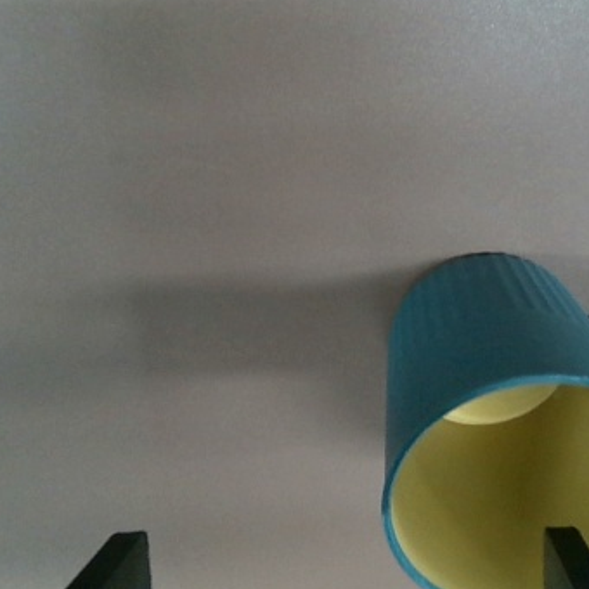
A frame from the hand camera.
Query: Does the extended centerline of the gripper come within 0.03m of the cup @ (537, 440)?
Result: no
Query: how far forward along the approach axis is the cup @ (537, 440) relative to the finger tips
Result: 0.087m
